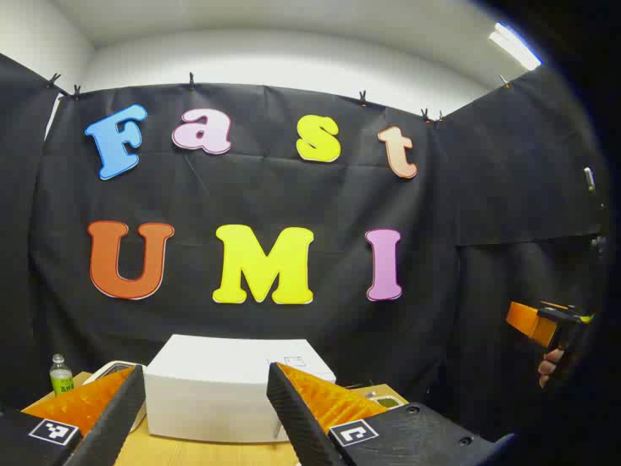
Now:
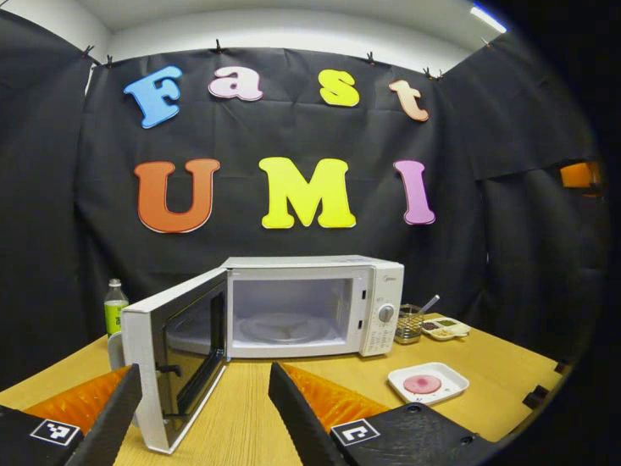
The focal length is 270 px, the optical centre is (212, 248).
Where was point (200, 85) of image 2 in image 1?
[164, 132]
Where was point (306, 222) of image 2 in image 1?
[259, 298]
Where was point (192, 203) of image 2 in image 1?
[143, 270]
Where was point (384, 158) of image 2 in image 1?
[356, 225]
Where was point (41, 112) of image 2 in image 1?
out of view
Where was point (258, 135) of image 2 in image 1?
[220, 196]
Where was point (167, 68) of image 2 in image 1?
[132, 106]
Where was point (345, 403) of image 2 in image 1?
on the gripper
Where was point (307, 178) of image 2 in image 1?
[267, 250]
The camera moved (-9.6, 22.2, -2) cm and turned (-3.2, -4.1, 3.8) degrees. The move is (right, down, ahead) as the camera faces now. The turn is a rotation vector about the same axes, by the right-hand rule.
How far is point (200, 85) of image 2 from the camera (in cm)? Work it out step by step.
Match in image 1: (164, 132)
Lens distortion: too large to triangulate
Depth by eye ≈ 94.1 cm
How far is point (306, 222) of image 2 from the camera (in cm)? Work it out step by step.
Match in image 1: (259, 298)
Lens distortion: too large to triangulate
Depth by eye ≈ 89.0 cm
